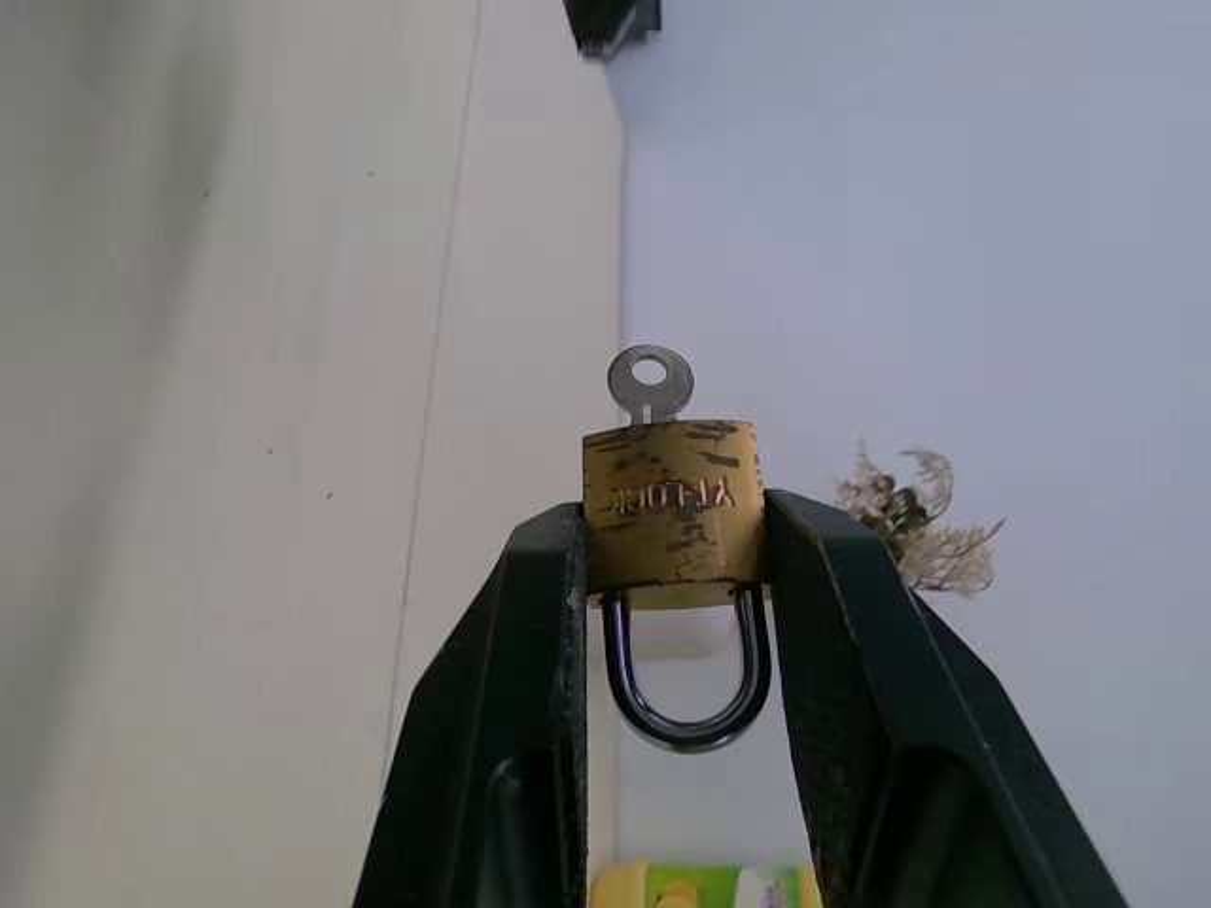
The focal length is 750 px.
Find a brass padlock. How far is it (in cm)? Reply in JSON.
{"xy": [674, 500], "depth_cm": 9.4}
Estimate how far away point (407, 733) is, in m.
0.064
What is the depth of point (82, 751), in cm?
17.7
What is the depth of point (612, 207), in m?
0.770
